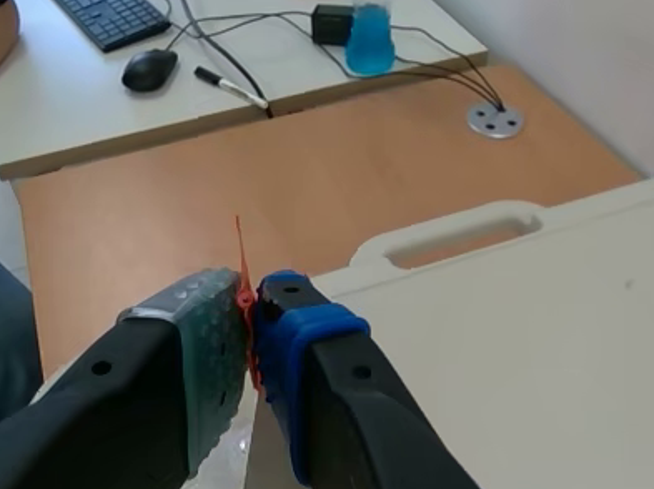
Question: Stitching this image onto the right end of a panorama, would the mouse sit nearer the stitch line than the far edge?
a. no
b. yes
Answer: b. yes

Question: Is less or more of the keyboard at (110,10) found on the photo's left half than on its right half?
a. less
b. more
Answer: b. more

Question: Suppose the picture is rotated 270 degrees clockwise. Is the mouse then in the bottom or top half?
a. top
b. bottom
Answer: b. bottom

